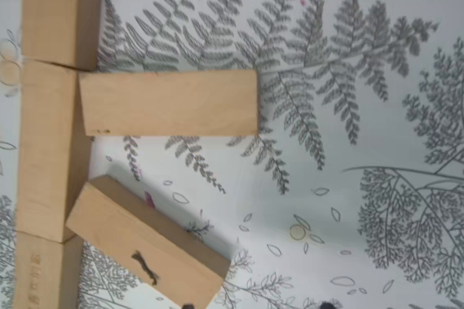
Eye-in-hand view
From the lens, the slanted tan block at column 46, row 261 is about 5 in away.
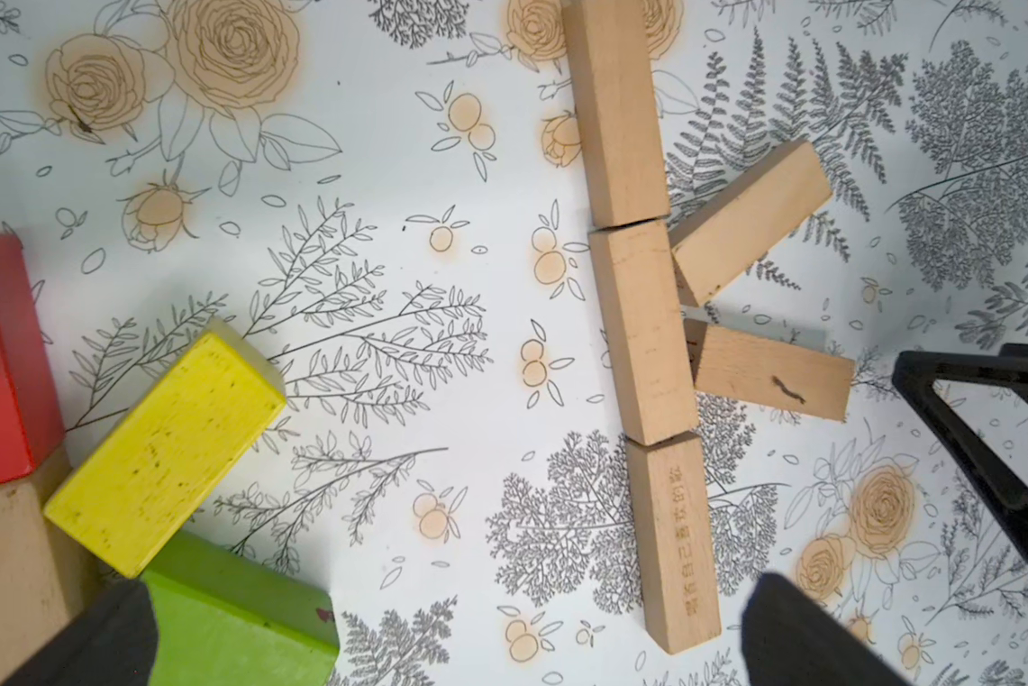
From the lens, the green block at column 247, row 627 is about 7 in away.
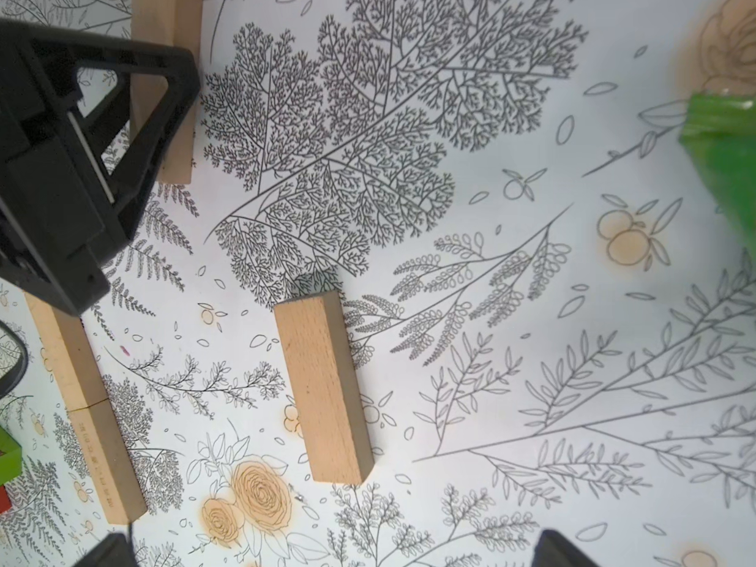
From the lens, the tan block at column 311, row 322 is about 6 in away.
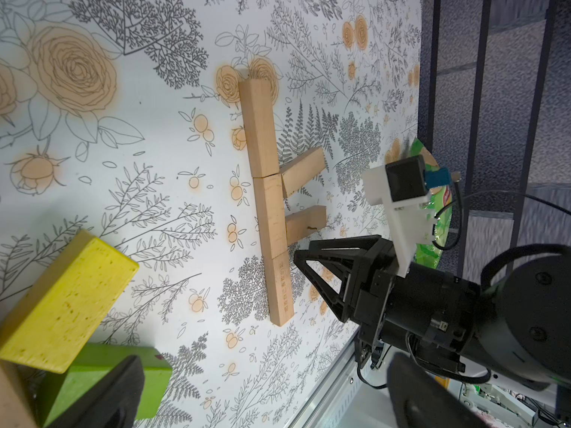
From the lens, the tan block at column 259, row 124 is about 8 in away.
